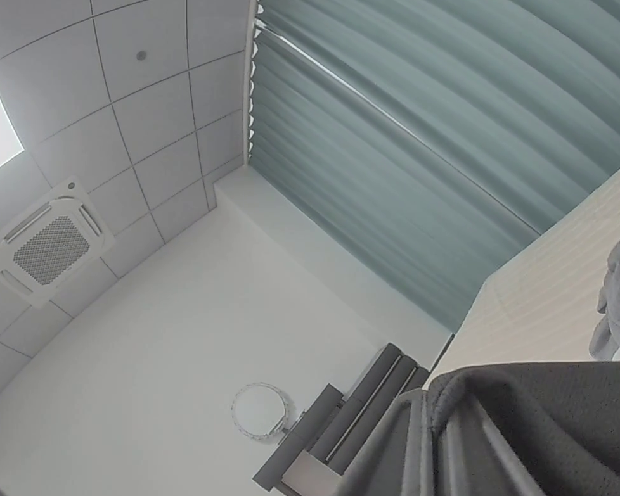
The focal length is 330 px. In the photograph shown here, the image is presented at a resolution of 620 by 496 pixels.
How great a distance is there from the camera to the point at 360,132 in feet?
7.252

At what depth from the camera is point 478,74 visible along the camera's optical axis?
1.350 metres

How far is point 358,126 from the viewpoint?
2190 mm

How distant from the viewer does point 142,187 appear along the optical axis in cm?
277.9

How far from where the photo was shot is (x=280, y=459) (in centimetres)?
243.7

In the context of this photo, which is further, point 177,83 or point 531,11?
point 177,83

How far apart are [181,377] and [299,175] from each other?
84.81 inches

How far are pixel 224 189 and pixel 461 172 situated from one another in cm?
253.9

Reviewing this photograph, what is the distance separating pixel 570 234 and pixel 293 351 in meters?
2.650

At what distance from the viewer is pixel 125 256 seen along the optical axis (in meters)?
3.177

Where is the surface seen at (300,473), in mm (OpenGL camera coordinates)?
(-195, -1865, -2539)

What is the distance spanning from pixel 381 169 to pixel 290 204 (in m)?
1.416

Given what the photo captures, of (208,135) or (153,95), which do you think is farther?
(208,135)

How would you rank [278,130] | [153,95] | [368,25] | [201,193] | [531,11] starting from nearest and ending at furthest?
[531,11] < [368,25] < [153,95] < [278,130] < [201,193]

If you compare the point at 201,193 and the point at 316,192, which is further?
the point at 201,193

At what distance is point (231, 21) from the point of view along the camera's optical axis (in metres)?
2.176

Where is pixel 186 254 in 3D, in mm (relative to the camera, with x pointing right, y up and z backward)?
(-1292, -82, -3527)

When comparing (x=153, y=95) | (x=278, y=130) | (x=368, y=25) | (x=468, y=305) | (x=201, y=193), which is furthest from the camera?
(x=201, y=193)

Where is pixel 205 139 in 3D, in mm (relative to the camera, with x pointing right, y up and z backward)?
(-978, 943, -2968)

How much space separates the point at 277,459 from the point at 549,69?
3129 mm

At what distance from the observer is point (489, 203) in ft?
5.846

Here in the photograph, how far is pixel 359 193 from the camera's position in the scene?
2.640 m

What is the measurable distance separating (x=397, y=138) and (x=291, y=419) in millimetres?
2528
